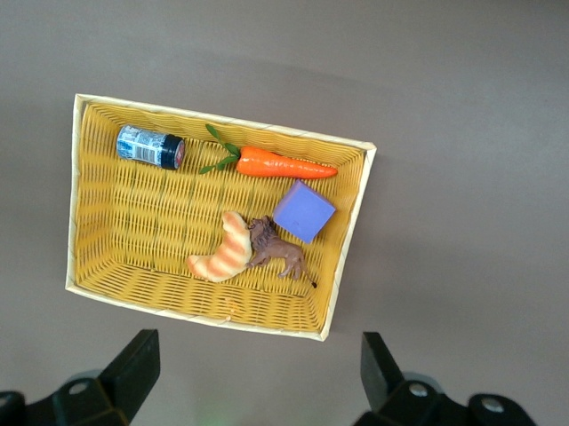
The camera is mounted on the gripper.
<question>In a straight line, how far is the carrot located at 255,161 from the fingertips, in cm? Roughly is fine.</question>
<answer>34 cm.</answer>
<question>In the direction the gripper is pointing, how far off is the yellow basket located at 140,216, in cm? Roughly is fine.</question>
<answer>37 cm.</answer>
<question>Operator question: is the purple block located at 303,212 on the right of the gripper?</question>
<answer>Yes.</answer>
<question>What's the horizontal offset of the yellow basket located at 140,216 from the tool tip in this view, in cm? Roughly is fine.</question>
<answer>Left 21 cm.</answer>
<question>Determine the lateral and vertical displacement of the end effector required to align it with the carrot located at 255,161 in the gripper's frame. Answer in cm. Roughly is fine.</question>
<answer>Left 3 cm, then up 10 cm.</answer>
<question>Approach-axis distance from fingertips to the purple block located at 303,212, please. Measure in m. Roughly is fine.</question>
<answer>0.31 m.</answer>
